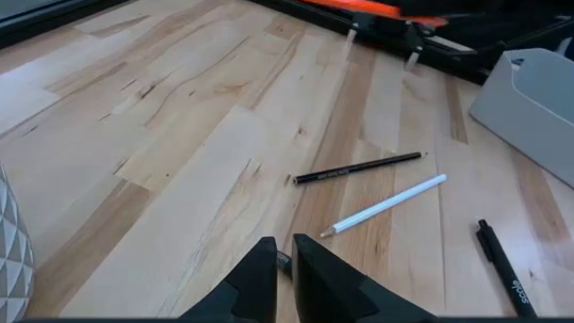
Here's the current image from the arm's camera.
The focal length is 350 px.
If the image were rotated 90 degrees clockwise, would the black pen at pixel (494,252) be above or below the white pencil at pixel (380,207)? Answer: below
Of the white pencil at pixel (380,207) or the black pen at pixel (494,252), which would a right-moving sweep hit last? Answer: the black pen
